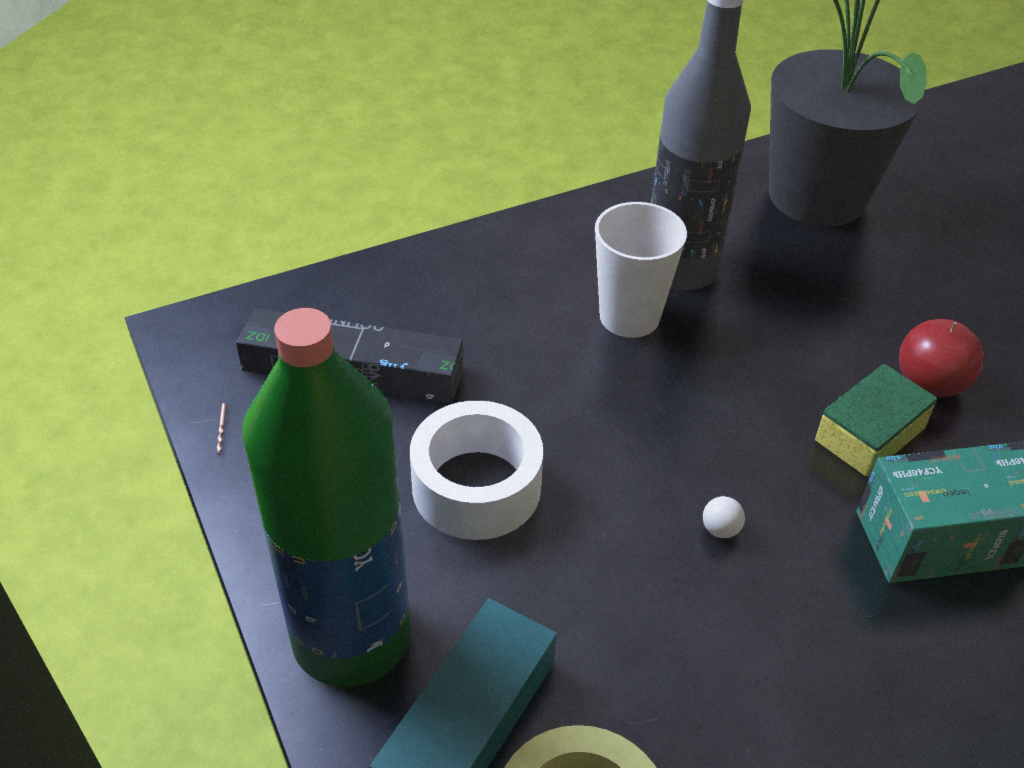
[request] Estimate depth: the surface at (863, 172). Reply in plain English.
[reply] Roughly 1.118 metres.
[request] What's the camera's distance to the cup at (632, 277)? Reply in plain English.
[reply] Its depth is about 0.993 metres.
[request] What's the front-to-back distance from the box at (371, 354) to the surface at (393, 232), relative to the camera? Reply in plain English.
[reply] Roughly 1.643 metres.
